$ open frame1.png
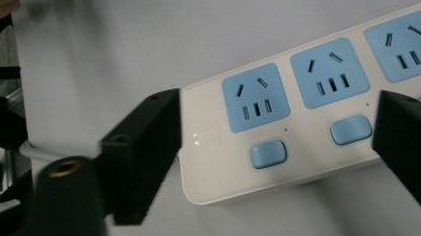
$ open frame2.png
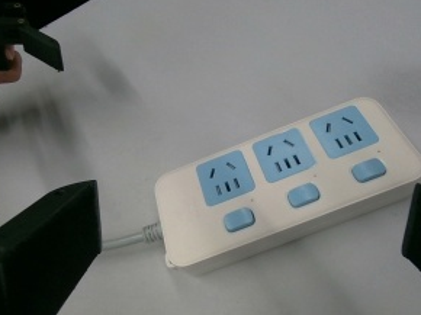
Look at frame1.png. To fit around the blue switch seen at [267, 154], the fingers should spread 12 mm.
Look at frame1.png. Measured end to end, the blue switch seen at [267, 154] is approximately 19 mm.
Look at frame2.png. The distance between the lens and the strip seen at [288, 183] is 200 mm.
